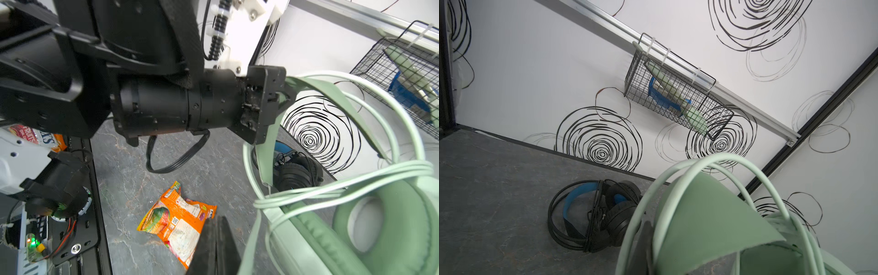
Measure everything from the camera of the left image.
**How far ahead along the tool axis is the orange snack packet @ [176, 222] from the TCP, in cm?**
15.8 cm

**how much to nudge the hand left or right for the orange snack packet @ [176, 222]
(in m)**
left 0.079 m

